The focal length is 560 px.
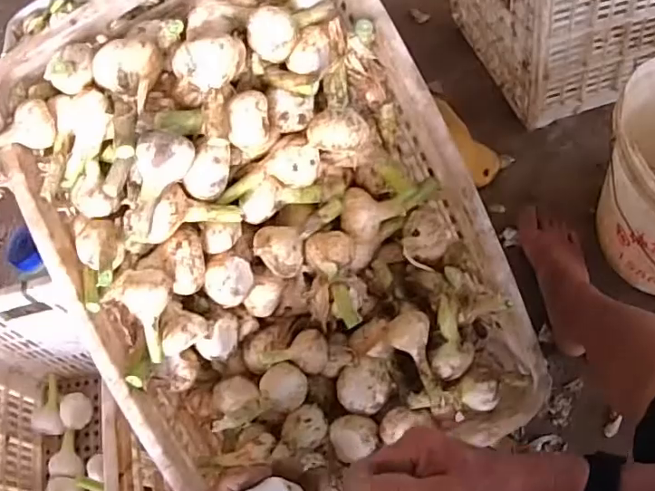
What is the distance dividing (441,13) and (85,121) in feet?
3.006

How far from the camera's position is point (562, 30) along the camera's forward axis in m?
0.719

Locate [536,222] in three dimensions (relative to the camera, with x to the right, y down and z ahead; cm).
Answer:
(31.8, -3.7, 80.7)

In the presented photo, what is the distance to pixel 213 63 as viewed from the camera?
422mm

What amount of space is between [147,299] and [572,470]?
34.1 centimetres

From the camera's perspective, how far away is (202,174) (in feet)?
1.495

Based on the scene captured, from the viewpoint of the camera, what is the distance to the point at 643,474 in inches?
10.82

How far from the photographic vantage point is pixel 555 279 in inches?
28.22

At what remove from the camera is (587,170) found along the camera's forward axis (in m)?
0.872

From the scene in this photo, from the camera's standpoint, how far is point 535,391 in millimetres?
489

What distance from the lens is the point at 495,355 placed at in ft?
1.819

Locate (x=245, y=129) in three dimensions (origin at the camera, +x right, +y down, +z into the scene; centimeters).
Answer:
(-6.8, -9.7, 45.6)

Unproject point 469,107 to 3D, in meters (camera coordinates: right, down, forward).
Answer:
(0.262, -0.253, 0.982)

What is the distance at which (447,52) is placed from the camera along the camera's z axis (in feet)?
3.502
